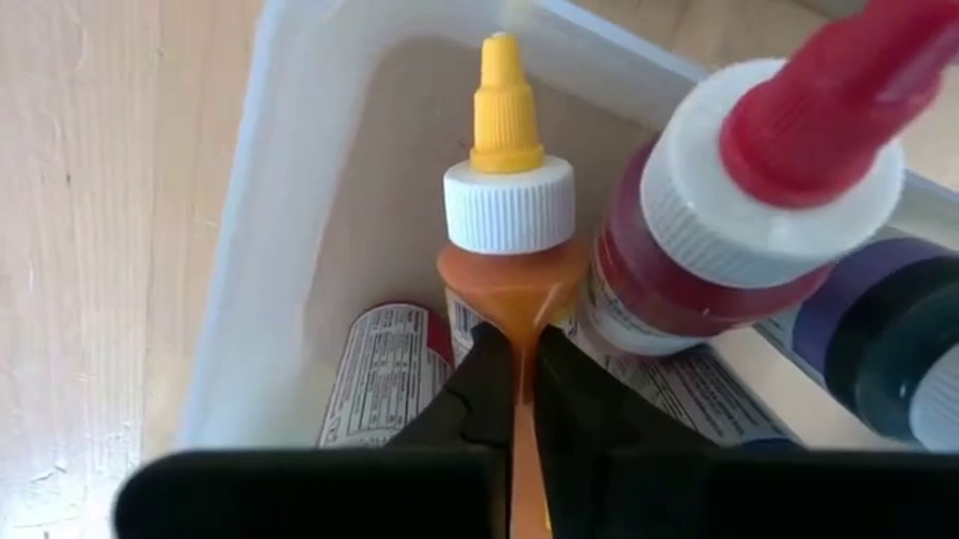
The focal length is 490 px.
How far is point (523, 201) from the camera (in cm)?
9.3
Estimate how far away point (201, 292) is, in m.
0.150
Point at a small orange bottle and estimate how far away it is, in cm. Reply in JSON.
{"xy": [514, 259], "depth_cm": 9.7}
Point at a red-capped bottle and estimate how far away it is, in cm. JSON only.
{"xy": [760, 189], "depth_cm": 7.2}
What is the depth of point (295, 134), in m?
0.134
